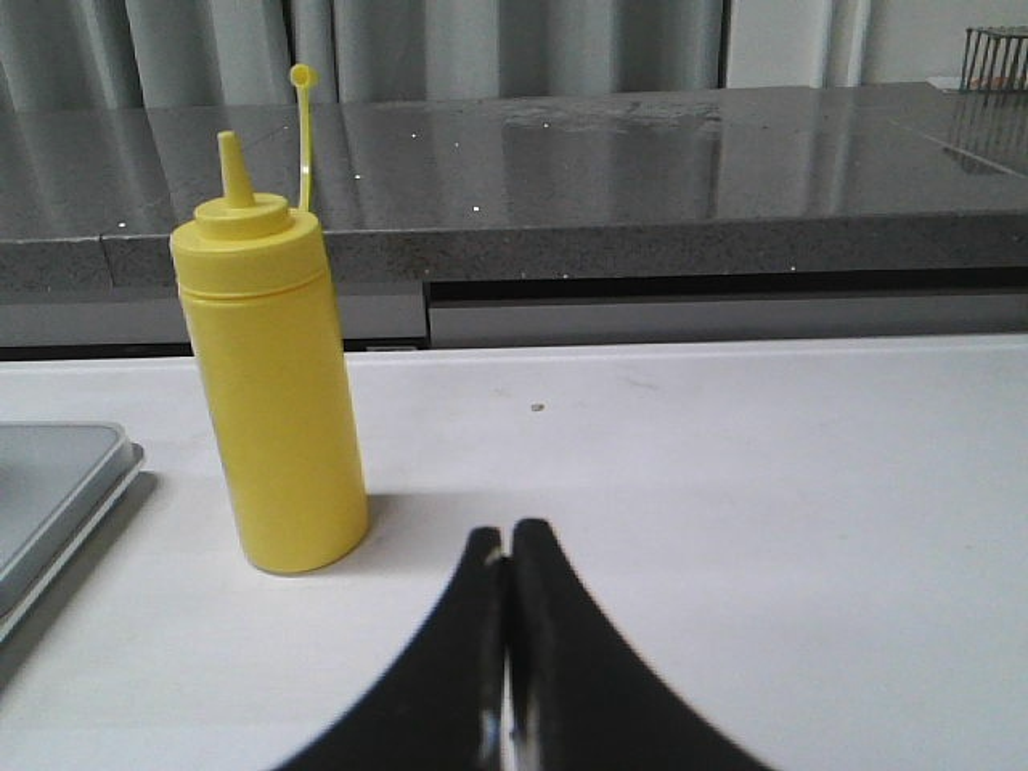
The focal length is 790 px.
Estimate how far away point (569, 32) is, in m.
1.120
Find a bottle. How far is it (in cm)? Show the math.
Pixel: (275, 394)
Edge pixels: (188, 333), (338, 315)
Size in pixels = sqrt((338 - 188)^2 + (333 - 315)^2) = 151 px
Real size ≈ 6.2 cm
Depth = focal length * real size / size in pixels = 790 * 6.2 / 151 = 32.4 cm
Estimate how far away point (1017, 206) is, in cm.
54.4
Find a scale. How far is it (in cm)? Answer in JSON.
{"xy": [57, 484], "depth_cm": 39.3}
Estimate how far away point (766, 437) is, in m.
0.473
